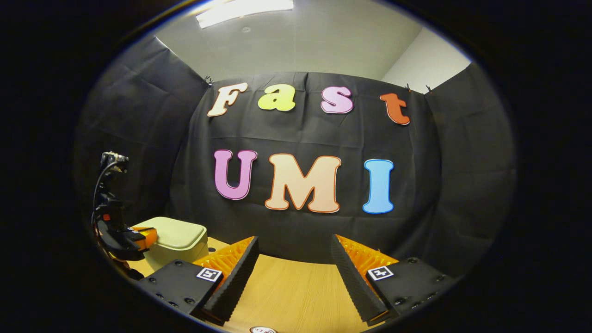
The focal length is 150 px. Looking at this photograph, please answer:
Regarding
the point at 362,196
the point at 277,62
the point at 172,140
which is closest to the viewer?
the point at 362,196

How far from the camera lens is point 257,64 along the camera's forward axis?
1883mm

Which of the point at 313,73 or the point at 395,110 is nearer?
the point at 395,110

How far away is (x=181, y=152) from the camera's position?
832mm

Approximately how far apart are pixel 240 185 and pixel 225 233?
36.7cm

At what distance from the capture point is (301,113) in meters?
0.790

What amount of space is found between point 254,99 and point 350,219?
0.991m

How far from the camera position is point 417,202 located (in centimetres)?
59.0

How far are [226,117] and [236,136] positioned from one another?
0.684 ft

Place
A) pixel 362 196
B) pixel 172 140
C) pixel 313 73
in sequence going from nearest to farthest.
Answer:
1. pixel 362 196
2. pixel 172 140
3. pixel 313 73

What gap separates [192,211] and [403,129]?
1485 mm

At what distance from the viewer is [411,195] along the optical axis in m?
0.604

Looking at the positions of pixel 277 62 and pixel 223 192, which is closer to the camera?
pixel 223 192

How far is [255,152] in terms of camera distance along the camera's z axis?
762 millimetres

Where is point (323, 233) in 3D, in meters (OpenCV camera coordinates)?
(0.133, 0.353, 0.657)

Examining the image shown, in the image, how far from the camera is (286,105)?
0.807 meters

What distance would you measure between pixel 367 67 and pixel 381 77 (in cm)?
40.2

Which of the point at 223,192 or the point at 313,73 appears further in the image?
the point at 313,73

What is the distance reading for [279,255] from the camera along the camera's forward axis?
26.84 inches

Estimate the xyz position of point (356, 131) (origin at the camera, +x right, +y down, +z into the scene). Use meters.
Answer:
(0.326, -0.245, 0.729)

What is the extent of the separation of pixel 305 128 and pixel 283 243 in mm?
714

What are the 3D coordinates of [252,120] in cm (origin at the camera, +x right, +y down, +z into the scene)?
(-26.2, -33.8, 80.7)

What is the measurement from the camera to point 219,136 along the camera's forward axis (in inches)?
32.22
